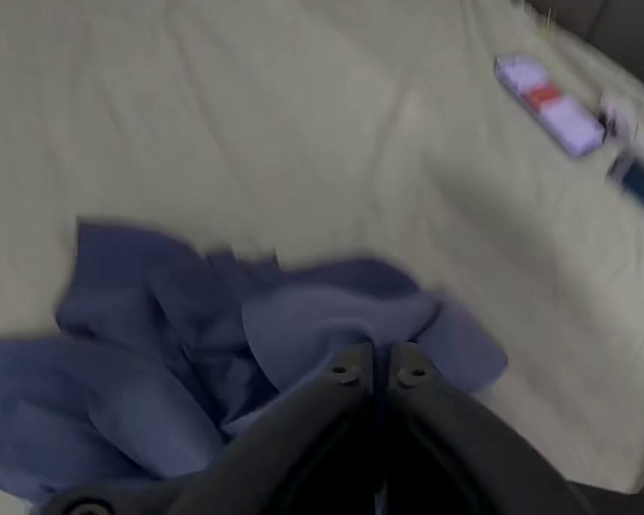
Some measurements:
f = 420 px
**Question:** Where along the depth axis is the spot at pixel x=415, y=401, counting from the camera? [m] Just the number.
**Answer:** 0.085

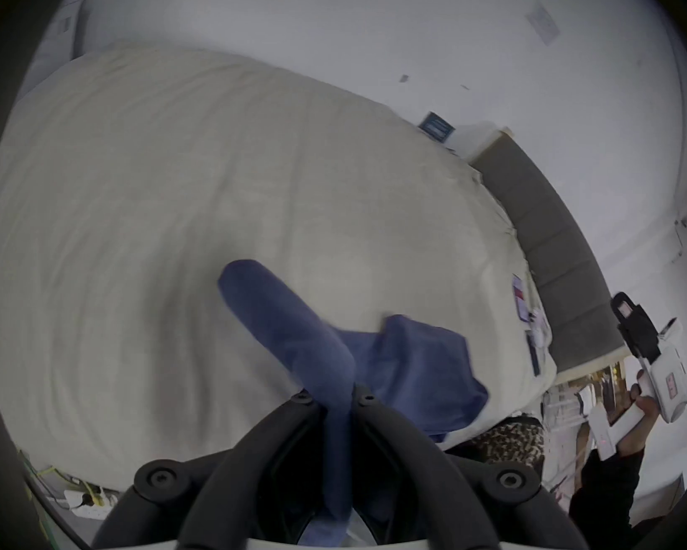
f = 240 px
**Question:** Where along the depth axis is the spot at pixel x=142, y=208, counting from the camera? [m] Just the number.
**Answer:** 0.216

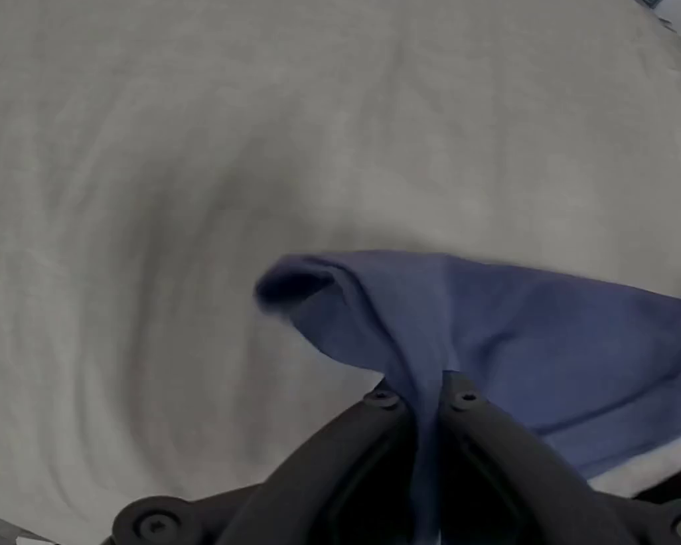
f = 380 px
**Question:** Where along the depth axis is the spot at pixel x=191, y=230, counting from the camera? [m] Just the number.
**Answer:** 0.200

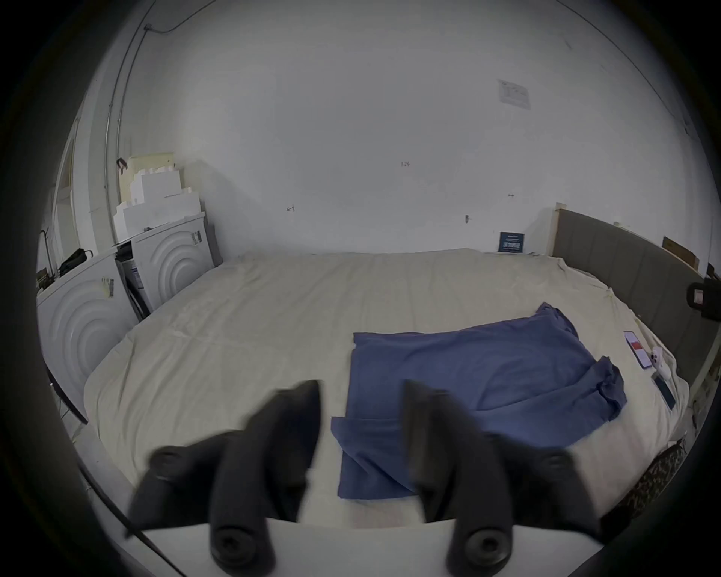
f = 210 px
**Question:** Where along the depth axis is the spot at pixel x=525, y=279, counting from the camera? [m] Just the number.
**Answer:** 0.692

